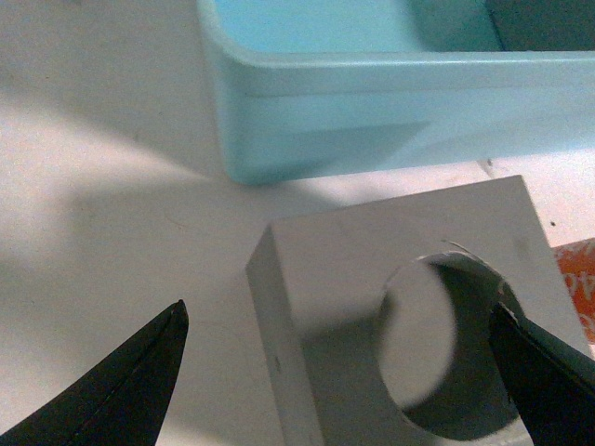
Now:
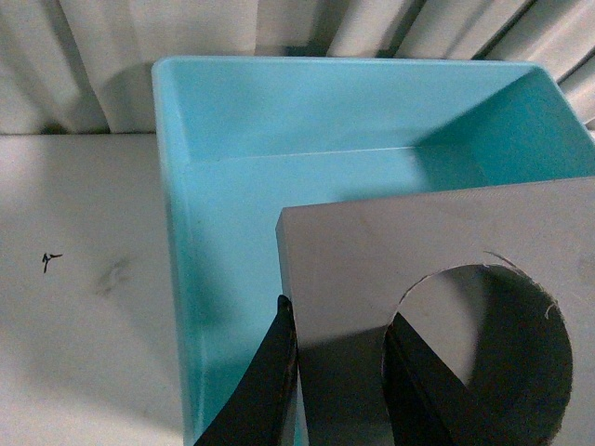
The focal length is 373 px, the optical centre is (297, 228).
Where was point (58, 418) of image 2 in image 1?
[33, 130]
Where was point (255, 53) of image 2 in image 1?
out of view
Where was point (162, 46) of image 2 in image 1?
out of view
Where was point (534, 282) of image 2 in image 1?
moved
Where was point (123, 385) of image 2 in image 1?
[114, 104]
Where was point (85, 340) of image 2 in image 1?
[62, 50]
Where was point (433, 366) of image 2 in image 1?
on the gripper
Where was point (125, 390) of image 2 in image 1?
[118, 110]
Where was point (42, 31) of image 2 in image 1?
out of view
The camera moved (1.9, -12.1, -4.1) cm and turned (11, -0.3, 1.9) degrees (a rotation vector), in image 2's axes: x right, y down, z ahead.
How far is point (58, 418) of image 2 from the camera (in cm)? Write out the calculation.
Match in image 1: (33, 130)
Lens distortion: small
Corrected for the turn = (33, 130) rotated by (-11, 0.3, -1.9) degrees = (42, 212)
Parallax in y = 212 − 418 = -206 px
Pixels from centre = 212 − 228 = -16 px
Depth = (focal length × move down − pixels from centre × move ahead) ÷ parallax = (373 × (-12.1) − (-16) × (-4.1)) ÷ (-206) = (-4513.3 − 65.6) ÷ (-206) = -4578.9 ÷ (-206) = 22.2 cm
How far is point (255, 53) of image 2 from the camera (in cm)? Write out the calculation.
Match in image 1: out of view, so can't triangulate
Depth by eye ≈ 26.4 cm
